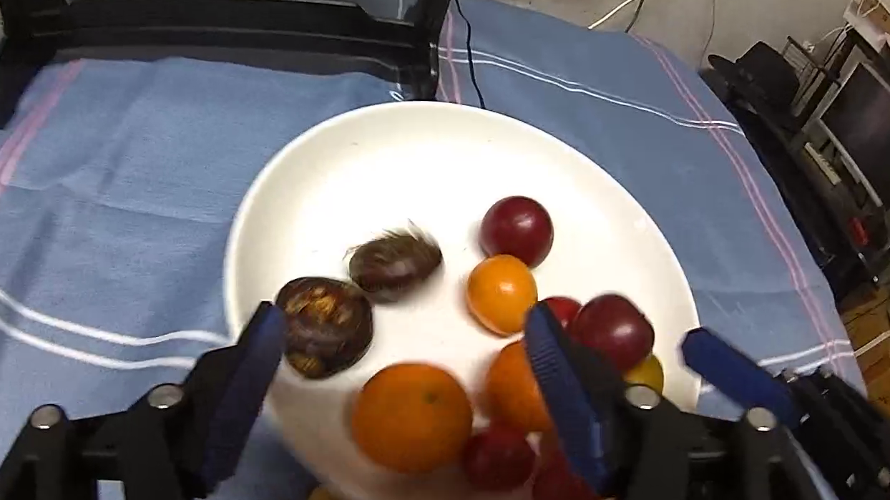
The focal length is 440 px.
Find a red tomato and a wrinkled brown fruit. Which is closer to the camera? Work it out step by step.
Red tomato: at (499, 460), depth ≈ 14.2 cm
Wrinkled brown fruit: at (328, 311), depth ≈ 17.0 cm
Compare the depths: 14.2 < 17.0
Answer: red tomato
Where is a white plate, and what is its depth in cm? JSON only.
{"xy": [387, 166], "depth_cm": 26.3}
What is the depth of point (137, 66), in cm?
29.3
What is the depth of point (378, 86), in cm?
34.1
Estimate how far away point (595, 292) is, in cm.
24.4
